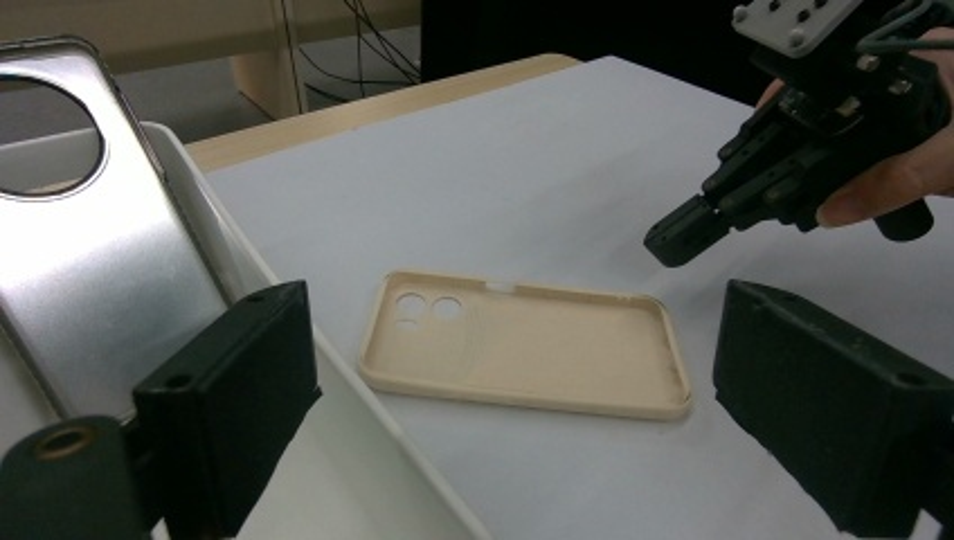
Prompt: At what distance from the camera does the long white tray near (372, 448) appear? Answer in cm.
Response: Its depth is about 14.5 centimeters.

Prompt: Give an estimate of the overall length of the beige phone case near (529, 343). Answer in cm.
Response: I'd guess 17.1 centimeters.

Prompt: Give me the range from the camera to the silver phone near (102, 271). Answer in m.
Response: Estimated at 0.219 meters.

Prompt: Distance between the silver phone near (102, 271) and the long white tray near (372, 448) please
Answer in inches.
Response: My estimate is 6.5 inches.

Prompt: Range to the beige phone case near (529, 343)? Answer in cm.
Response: About 26.9 centimeters.

